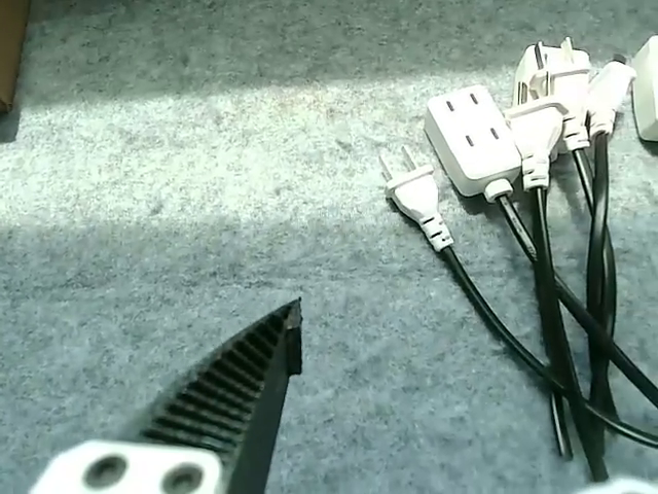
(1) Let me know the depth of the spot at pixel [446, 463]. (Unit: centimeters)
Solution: 18.1 cm, roughly.
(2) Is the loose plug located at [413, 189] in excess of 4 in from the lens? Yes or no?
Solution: yes
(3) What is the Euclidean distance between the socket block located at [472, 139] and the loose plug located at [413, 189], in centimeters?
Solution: The distance is about 3.3 cm.
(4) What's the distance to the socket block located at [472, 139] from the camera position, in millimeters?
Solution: 205 mm.
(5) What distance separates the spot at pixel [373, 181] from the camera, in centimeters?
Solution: 22.5 cm from the camera.
